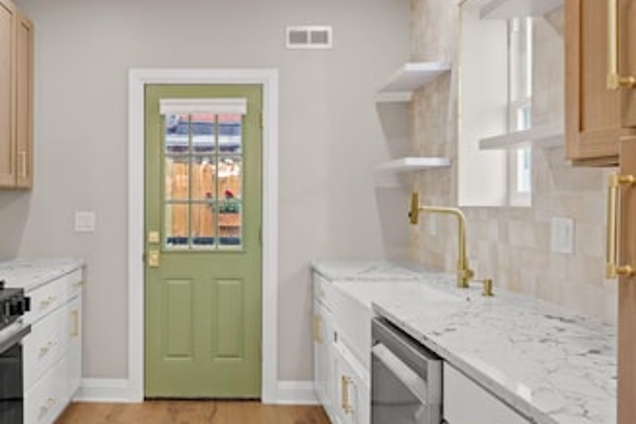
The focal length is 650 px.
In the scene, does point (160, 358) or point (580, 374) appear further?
point (160, 358)

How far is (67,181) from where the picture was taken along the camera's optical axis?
3.98 m

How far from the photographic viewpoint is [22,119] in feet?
12.1

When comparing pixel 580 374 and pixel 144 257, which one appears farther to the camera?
pixel 144 257

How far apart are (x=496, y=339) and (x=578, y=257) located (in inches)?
27.3

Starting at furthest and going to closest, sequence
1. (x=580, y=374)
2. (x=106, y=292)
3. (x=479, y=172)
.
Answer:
1. (x=106, y=292)
2. (x=479, y=172)
3. (x=580, y=374)

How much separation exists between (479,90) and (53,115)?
8.24 feet

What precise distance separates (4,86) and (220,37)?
1391 millimetres

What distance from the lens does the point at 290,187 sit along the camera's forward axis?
4.20 metres

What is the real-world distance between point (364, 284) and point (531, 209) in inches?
32.8

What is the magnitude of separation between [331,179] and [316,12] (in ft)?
3.48

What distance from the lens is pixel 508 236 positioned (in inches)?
117

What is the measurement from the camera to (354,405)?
2.94 m

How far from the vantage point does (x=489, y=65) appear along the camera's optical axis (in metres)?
3.31

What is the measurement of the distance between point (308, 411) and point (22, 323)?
208cm

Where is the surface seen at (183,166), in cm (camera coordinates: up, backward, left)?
(30, -413, 87)

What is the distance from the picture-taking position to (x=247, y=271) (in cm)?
420

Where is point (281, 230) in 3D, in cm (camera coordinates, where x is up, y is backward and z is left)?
(-12, -418, 25)

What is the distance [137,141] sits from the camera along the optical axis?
4.04 meters

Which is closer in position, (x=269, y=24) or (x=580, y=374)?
(x=580, y=374)

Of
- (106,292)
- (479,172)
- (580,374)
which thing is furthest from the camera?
(106,292)

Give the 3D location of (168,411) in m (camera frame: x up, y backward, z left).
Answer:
(-1.23, -3.91, 0.92)

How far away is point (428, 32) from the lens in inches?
154
